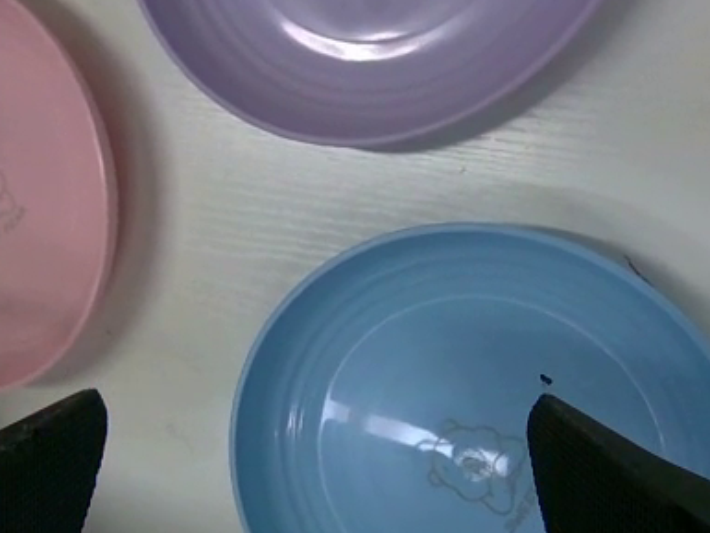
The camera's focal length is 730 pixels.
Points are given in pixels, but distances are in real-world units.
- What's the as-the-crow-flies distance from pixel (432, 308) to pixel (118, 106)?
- 17.0 cm
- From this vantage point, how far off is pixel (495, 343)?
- 27.1 cm
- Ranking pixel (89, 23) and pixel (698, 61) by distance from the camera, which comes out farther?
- Pixel (89, 23)
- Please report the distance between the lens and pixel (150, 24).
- 29.2 cm
